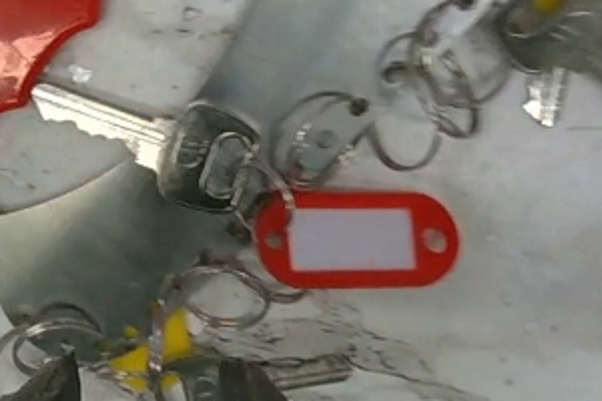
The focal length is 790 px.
**Question:** Suppose a straight sweep across the picture passes the red tag @ (348, 237) and then the silver key @ (578, 37). Does it end on the left or right side?
**Answer:** right

**Question:** If a divider were set up midway between the red tag @ (348, 237) and the silver key @ (578, 37), which compartment would the silver key @ (578, 37) end up in, from the camera's view: left or right?
**Answer:** right

**Question:** If a horizontal line sweeps up the photo from its bottom edge, which would it touch first, the silver key @ (578, 37) or the red tag @ (348, 237)?
**Answer:** the red tag

